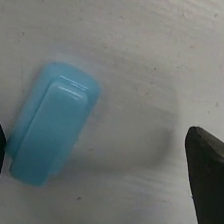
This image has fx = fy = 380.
> Check: the spot at (211, 88) nearer than 0.1 m to camera? Write 1 for yes and 0 for no.
0
> At what distance from the camera does the spot at (208, 113) appear? In m, please. Digits only.
0.162
> Could you estimate how far the spot at (39, 82) is from the camera? In m, please. Digits only.
0.147
> Camera-to-spot at (69, 198) range? In m, please. Digits only.
0.167
> Find how much deeper the spot at (51, 103) is than the spot at (206, 195) in this image. In m, please. Digits only.
0.022
> What's the straight distance from the spot at (150, 56) over to the spot at (51, 103)? In m, please. Digits only.
0.043
